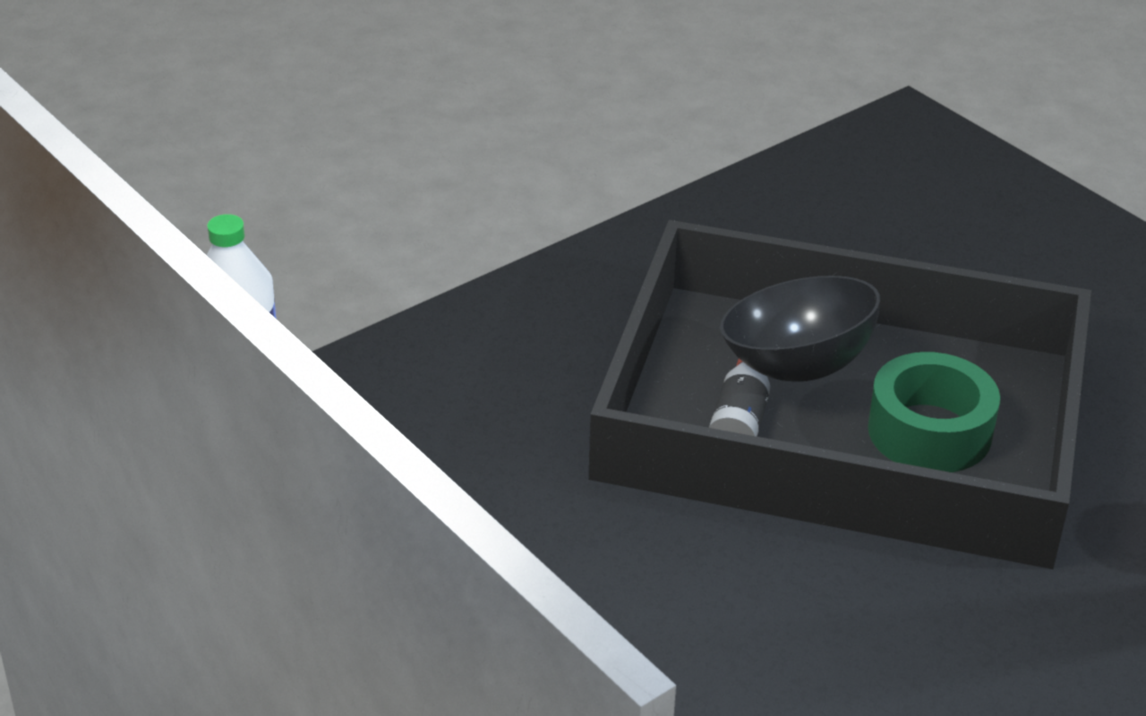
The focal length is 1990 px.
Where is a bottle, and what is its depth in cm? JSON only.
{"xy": [741, 401], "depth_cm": 174.5}
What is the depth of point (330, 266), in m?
3.442
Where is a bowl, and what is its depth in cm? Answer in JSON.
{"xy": [802, 323], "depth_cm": 182.9}
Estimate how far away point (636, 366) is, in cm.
180.4
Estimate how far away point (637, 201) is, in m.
3.614
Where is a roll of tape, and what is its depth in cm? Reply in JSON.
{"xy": [938, 389], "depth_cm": 179.9}
